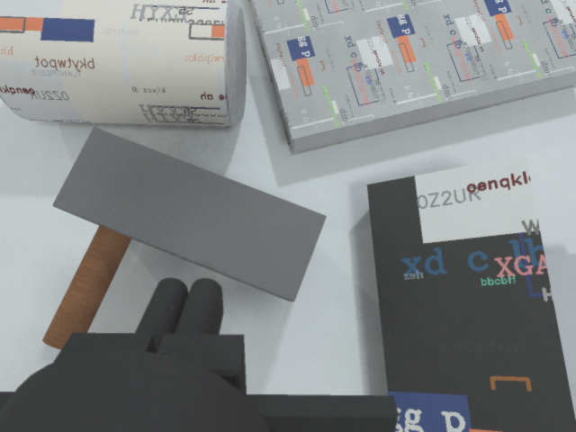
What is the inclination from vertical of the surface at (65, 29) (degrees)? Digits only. 83
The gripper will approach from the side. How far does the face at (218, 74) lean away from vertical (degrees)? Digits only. 51
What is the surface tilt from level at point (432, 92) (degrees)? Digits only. 0
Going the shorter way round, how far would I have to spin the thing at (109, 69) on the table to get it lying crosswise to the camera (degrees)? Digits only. 1
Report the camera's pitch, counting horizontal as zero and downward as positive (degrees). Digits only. 78
